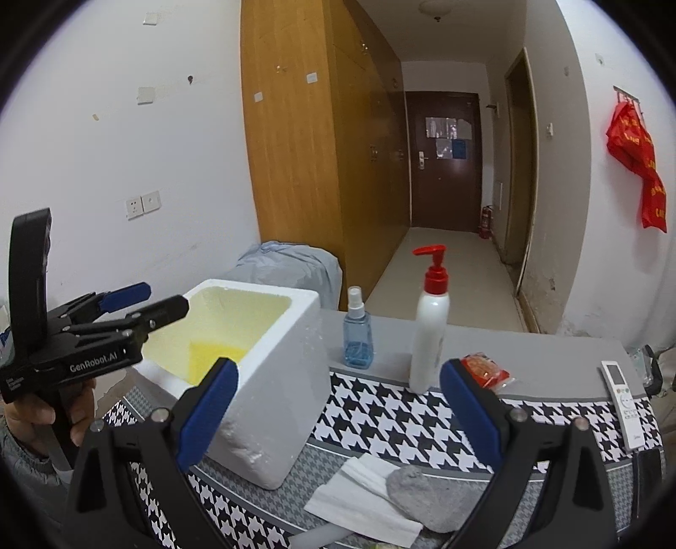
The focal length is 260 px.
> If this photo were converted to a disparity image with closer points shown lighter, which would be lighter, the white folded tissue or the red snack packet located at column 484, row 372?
The white folded tissue.
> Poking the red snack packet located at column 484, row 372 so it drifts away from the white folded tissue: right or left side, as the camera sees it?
Left.
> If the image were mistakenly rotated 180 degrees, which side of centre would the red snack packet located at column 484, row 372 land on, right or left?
Left.
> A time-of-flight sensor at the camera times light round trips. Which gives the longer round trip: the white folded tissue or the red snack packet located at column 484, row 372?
The red snack packet.
